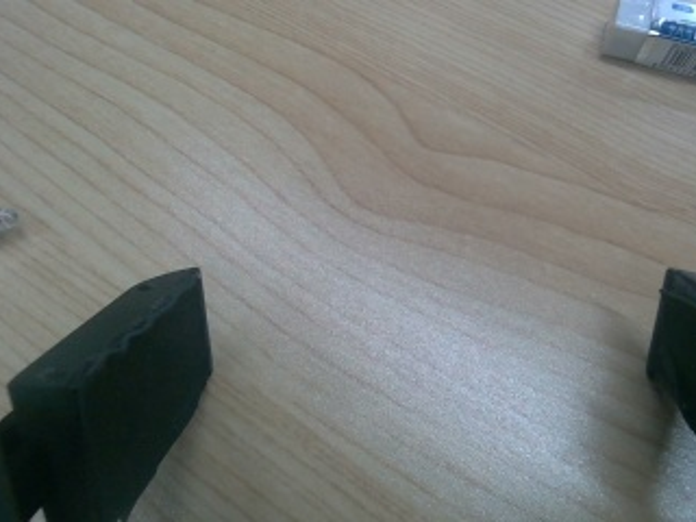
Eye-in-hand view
1. Tell me the distance from the viewpoint to the spot at 262,266. Report lengths in inches. Number only.
4.3
2. Which has the larger depth value, the spot at 412,357 or the spot at 90,90?
spot at 90,90
3. what depth is the small eraser at 692,38 at
Report lengths in inches. Number only.
4.7
4. is the spot at 538,85 more distant from the lens than the spot at 449,309
Reply YES or NO.
YES
5. Distance of the spot at 375,464 from the lens? Report lengths in inches. Number only.
3.5
